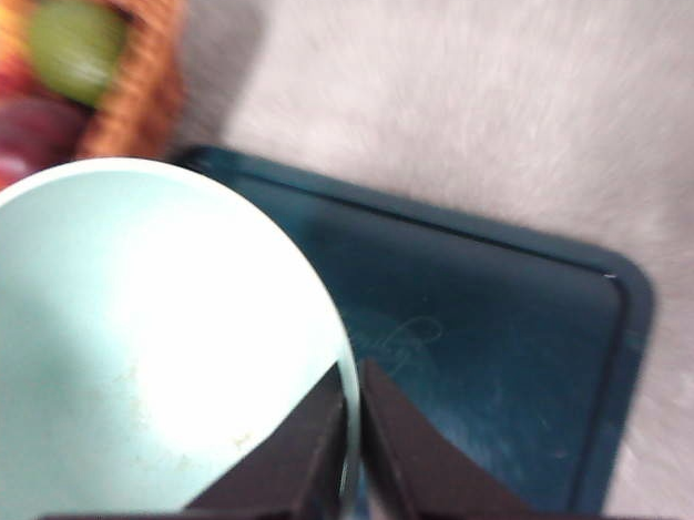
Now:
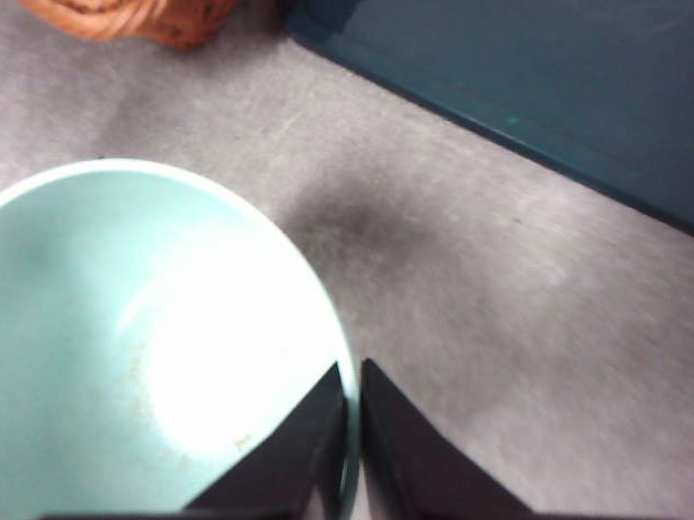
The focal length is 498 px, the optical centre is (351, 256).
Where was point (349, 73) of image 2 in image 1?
hidden
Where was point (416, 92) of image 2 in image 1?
hidden
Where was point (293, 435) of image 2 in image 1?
on the gripper
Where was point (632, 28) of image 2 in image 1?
hidden
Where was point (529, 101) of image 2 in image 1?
hidden
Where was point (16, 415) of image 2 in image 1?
out of view
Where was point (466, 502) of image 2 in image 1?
on the gripper
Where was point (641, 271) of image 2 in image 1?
out of view
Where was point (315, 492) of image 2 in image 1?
on the gripper
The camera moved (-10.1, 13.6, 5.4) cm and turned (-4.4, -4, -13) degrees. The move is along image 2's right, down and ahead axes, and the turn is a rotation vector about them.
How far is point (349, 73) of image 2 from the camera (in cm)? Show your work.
In image 1: hidden, so can't triangulate
Estimated depth: about 22.8 cm
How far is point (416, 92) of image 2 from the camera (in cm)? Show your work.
In image 1: hidden, so can't triangulate
Estimated depth: about 21.3 cm
